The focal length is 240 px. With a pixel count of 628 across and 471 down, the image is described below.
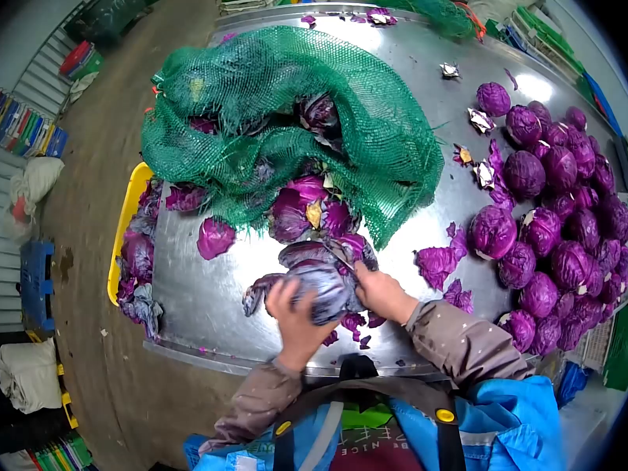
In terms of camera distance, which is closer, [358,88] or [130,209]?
[358,88]

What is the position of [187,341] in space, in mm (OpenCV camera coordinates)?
(-277, 238, 443)

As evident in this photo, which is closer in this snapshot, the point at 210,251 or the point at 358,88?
the point at 358,88

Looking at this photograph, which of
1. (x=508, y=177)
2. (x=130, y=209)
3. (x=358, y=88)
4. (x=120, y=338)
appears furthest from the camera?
(x=120, y=338)

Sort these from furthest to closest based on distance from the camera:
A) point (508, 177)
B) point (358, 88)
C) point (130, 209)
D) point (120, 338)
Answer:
point (120, 338) > point (130, 209) > point (508, 177) > point (358, 88)

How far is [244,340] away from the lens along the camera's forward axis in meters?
0.442

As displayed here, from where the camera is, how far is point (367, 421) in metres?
0.199

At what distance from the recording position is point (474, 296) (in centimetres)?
42.3

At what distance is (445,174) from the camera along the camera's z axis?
466mm

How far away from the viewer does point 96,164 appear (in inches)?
53.03

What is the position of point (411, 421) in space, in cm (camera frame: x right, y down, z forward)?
(10.7, 19.0, 17.8)

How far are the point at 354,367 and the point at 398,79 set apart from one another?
1.600ft

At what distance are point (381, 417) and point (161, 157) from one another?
498mm

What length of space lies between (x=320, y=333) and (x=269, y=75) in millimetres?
462

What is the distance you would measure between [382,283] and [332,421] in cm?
23.6

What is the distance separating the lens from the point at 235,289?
0.459 m

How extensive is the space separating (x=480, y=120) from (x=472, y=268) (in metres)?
0.377

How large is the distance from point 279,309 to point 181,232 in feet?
1.005

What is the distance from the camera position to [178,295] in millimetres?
463

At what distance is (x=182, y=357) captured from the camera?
1.321ft

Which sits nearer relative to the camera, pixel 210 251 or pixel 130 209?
pixel 210 251

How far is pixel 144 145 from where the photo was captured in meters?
0.349

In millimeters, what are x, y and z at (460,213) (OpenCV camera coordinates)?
(319, -49, 452)
